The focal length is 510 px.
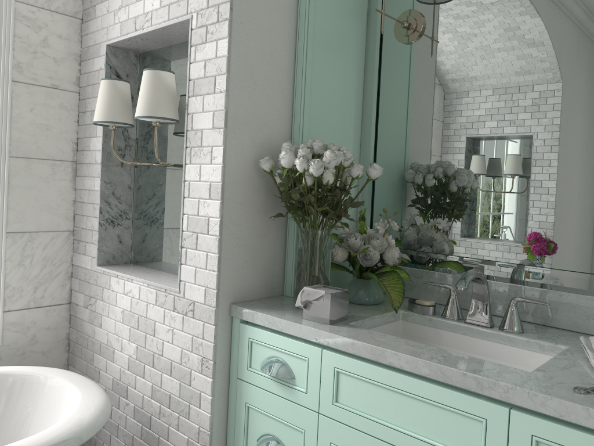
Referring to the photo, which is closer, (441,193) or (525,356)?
(525,356)

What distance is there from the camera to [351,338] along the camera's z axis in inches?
62.6

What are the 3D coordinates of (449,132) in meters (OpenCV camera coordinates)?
(0.64, -0.29, 2.15)

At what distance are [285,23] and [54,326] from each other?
6.31 feet

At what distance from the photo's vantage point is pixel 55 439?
1.65m

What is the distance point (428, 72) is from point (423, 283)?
905 mm

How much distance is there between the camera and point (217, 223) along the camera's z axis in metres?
1.92

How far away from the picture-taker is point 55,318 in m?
2.68

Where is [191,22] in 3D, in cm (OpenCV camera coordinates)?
(-42, -71, 205)

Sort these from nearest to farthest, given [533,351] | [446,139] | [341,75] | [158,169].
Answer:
[533,351]
[446,139]
[341,75]
[158,169]

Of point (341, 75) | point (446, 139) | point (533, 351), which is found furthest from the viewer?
point (341, 75)

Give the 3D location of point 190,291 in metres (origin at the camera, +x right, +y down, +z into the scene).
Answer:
(-0.42, 0.36, 2.02)

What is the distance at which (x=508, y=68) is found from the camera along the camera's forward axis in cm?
199

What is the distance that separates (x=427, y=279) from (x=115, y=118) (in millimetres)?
1546

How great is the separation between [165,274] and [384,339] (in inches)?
47.5

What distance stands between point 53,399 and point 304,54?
5.74 feet

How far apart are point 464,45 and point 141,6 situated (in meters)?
1.42

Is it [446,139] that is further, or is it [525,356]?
[446,139]

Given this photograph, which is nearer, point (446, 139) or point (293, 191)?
point (293, 191)

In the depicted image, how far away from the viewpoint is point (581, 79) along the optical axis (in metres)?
1.82

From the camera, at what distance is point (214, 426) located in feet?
6.38

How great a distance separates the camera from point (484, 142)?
2048 millimetres

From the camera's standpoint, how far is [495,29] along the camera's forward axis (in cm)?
203
